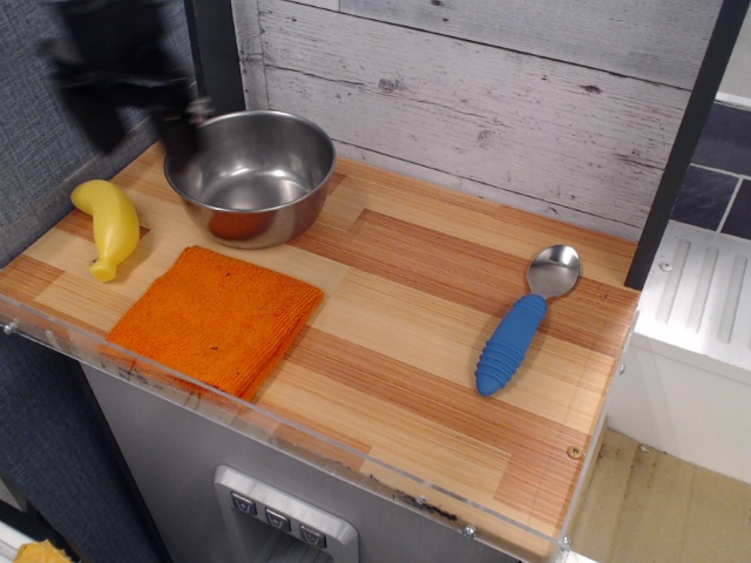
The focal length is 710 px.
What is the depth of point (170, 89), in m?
0.379
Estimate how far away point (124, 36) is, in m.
0.373
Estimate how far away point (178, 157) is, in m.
0.404
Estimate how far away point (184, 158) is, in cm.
40.8
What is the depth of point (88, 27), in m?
0.358
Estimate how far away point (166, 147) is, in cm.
40.0
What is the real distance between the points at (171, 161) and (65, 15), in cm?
9.1
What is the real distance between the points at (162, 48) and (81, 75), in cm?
6.0
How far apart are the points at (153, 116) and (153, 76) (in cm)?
2.3
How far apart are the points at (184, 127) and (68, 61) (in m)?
0.071
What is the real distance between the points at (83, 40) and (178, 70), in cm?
5.1
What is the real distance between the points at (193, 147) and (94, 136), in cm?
6.1
